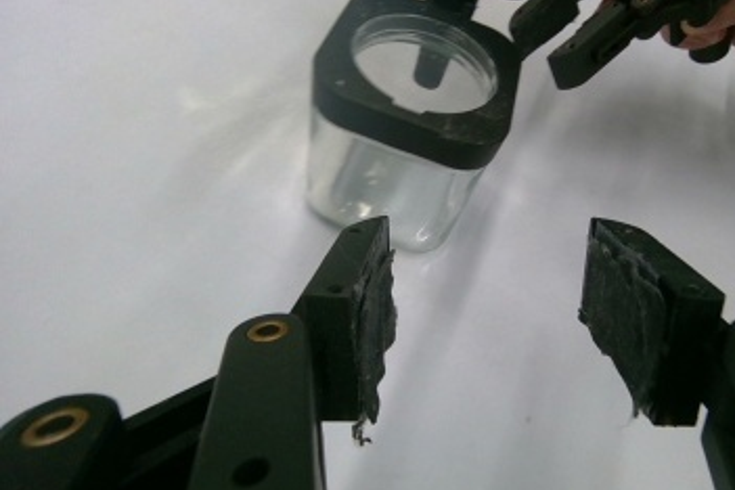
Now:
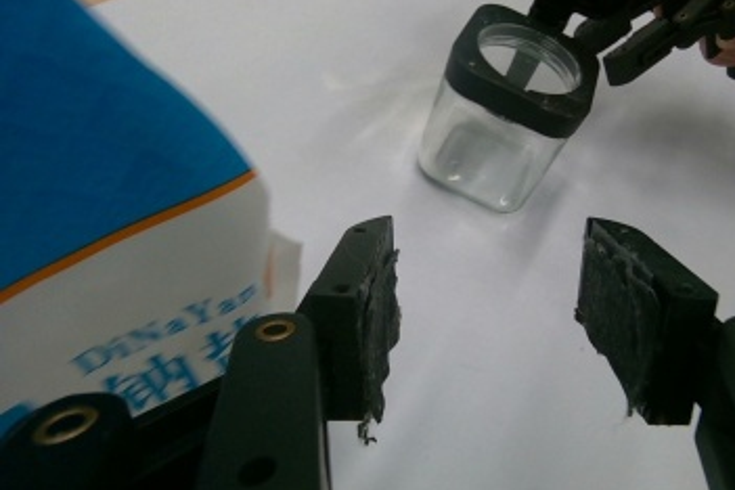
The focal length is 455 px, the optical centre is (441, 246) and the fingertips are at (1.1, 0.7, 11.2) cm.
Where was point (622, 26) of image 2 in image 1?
[567, 11]
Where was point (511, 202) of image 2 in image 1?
[433, 235]
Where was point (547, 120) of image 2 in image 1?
[453, 149]
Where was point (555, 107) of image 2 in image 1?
[462, 133]
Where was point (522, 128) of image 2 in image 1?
[423, 160]
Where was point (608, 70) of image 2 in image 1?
[554, 71]
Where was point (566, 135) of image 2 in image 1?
[480, 164]
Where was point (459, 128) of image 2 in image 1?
[351, 158]
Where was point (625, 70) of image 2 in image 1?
[575, 70]
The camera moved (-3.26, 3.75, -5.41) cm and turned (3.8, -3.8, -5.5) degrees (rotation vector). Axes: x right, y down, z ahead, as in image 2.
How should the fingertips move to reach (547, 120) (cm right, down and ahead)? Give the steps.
Same point in image 1: (453, 149)
Lens distortion: small
Corrected for the turn = (453, 149) rotated by (-3.8, 3.8, 5.5) degrees = (491, 183)
Shift in y = 183 − 120 = 63 px
Pixels from centre = 183 − 246 = -63 px
Depth = (focal length × move down − pixels from centre × move ahead) ÷ shift = (455 × 3.75 − (-63) × (-5.41)) ÷ 63 = (1706.25 − 340.83) ÷ 63 = 1365.42 ÷ 63 = 21.7 cm
Right of the camera = (x − centre x) × depth ÷ focal length = (547 − 441) × 21.7 ÷ 455 = 5.1 cm
Down from the camera = (y − centre y) × depth ÷ focal length = (120 − 246) × 21.7 ÷ 455 = -6.0 cm
Offset = (right, down, depth) − fingertips = (5.1, -6.0, 21.7) − (1.1, 0.7, 11.2) = (4.0, -6.7, 10.5) cm
Between the fingers? no
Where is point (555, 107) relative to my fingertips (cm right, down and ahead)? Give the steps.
Same point in image 1: (462, 133)
Lens distortion: small
Corrected for the turn = (462, 133) rotated by (-3.8, 3.8, 5.5) degrees = (501, 168)
Shift in y = 168 − 107 = 61 px
Pixels from centre = 168 − 246 = -78 px
Depth = (focal length × move down − pixels from centre × move ahead) ÷ shift = (455 × 3.75 − (-78) × (-5.41)) ÷ 61 = (1706.25 − 421.98) ÷ 61 = 1284.27 ÷ 61 = 21.1 cm
Right of the camera = (x − centre x) × depth ÷ focal length = (555 − 441) × 21.1 ÷ 455 = 5.3 cm
Down from the camera = (y − centre y) × depth ÷ focal length = (107 − 246) × 21.1 ÷ 455 = -6.4 cm
Offset = (right, down, depth) − fingertips = (5.3, -6.4, 21.1) − (1.1, 0.7, 11.2) = (4.2, -7.1, 9.9) cm
Between the fingers? no
